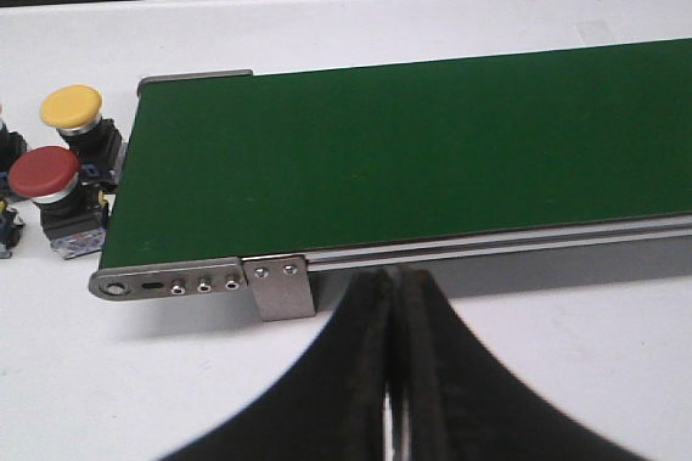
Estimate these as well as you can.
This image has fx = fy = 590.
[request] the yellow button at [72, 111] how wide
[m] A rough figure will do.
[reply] 0.04 meters
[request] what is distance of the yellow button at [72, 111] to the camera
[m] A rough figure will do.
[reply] 0.39 meters
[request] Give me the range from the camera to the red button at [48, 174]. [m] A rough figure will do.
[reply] 0.36 meters
